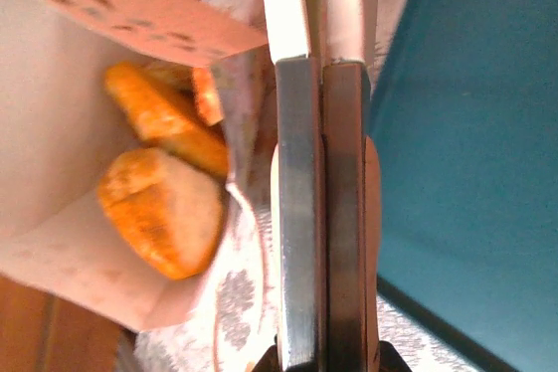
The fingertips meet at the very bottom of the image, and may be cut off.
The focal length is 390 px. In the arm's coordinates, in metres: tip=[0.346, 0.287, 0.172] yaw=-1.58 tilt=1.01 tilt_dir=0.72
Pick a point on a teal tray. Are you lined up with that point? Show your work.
Teal tray: at (507, 139)
Spot straight below the gripper: (546, 335)
Gap right in the picture ≈ -0.006 m
Gap up in the picture ≈ 0.110 m
Picture right, in the arm's axes = (cos(yaw), sin(yaw)) = (cos(-1.58), sin(-1.58)) = (-0.009, -1.000)
Picture up, in the arm's axes = (-sin(yaw), cos(yaw)) = (1.000, -0.009)
Move = gap right × picture right + gap up × picture up = -0.006 × (-0.009, -1.000) + 0.110 × (1.000, -0.009) = (0.110, 0.005) m
Target = tip + move = (0.346, 0.287) + (0.110, 0.005) = (0.456, 0.292) m
Length of the move = √(0.110² + 0.005²) = 0.110 m
Lined up (within 0.02 m)? 0.110 ≥ 0.02, so no
